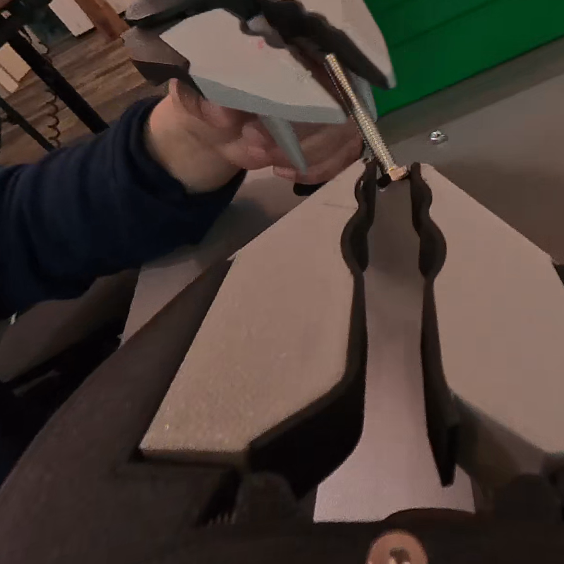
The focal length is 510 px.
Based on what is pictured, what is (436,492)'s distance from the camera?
0.20 m

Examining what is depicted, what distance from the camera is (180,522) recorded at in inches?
2.53

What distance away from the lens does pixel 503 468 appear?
6.6cm

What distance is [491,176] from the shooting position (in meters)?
0.28

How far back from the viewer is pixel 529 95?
0.30 m

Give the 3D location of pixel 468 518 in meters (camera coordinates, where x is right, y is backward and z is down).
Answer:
(0.069, -0.185, 0.084)

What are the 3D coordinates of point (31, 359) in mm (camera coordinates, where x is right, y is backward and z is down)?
(-220, -556, 64)

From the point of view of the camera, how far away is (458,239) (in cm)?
9.6

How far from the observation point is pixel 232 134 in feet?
0.86

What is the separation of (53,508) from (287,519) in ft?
0.09

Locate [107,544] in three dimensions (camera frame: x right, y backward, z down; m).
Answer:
(-0.017, -0.064, 0.027)

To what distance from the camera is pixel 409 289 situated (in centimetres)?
26.3

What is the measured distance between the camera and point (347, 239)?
101mm
